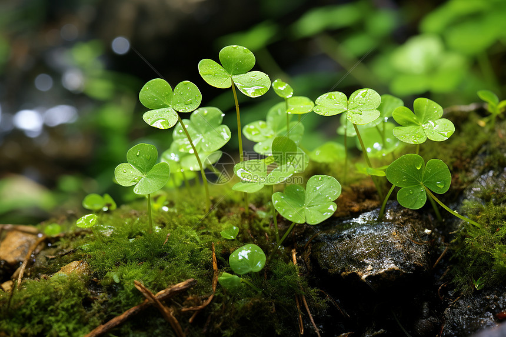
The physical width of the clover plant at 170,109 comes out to 2 cm.
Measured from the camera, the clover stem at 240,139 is 14 cm away.
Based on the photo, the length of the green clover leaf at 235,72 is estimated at 3 cm.
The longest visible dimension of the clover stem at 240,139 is 5 cm.
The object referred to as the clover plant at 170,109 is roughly 5 cm long.
